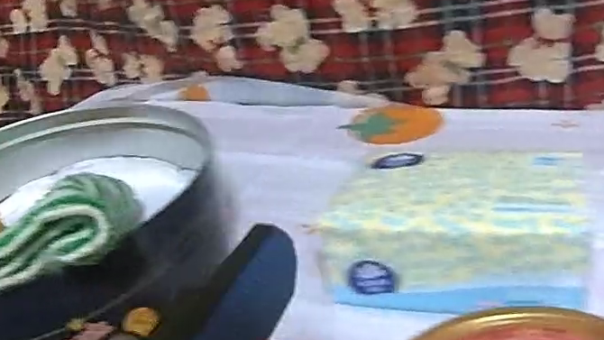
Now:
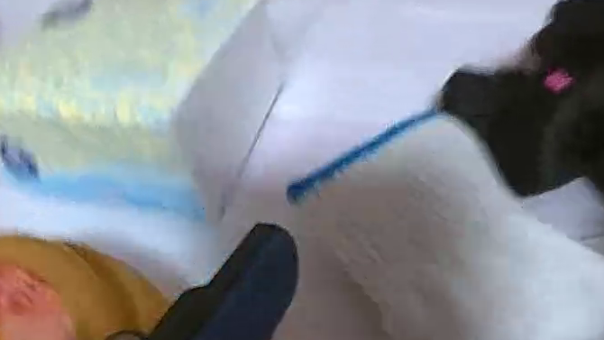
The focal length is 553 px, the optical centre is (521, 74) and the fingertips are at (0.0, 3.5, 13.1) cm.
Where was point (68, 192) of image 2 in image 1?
[428, 303]
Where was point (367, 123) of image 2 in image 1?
out of view
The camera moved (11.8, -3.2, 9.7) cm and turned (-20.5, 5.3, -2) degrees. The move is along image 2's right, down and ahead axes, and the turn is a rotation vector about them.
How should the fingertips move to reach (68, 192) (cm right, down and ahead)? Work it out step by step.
Same point in image 1: (428, 303)
Lens distortion: too large to triangulate
Depth ~ 17.0 cm
Right of the camera ~ -19.0 cm
Down from the camera ~ 5.0 cm
Offset = (right, down, depth) - fingertips = (-19.0, 5.0, 17.0) - (0.0, 3.5, 13.1) = (-19.0, 1.5, 3.9) cm
Between the fingers? no
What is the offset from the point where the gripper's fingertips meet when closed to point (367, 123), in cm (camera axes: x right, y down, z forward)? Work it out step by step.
Same point in image 1: out of view, so can't triangulate
Depth ~ 23.3 cm
Right of the camera ~ -6.7 cm
Down from the camera ~ 2.1 cm
Offset = (right, down, depth) - fingertips = (-6.7, 2.1, 23.3) - (0.0, 3.5, 13.1) = (-6.7, -1.4, 10.2) cm
Between the fingers? no
